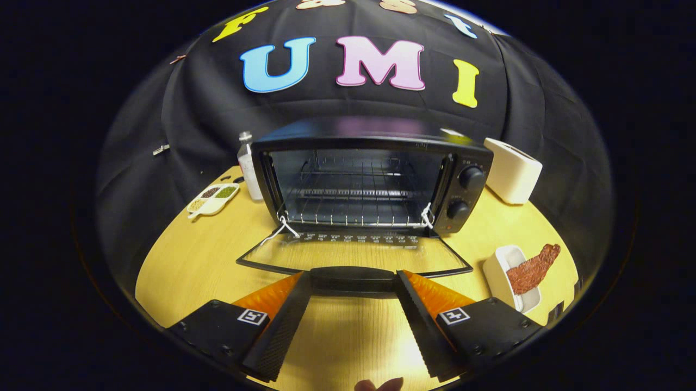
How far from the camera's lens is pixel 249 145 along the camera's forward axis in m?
0.318

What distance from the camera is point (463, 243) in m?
0.278

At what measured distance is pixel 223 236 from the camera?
0.296m

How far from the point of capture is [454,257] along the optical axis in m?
0.252

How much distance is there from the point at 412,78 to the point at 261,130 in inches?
25.69

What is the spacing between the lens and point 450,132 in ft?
0.821

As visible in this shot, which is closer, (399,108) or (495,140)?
(495,140)

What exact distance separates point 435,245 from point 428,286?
0.637 ft

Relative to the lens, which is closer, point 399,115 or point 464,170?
point 464,170

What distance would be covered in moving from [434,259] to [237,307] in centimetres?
27.4

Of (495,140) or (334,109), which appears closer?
(495,140)

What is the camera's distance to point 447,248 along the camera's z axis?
27.0 centimetres

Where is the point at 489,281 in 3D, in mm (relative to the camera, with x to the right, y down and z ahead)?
(213, 140, 187)

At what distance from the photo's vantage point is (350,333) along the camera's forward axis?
6.26 inches

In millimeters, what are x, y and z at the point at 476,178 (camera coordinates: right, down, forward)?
(164, -37, 193)

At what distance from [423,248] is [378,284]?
16.9cm

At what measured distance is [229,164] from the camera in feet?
2.132
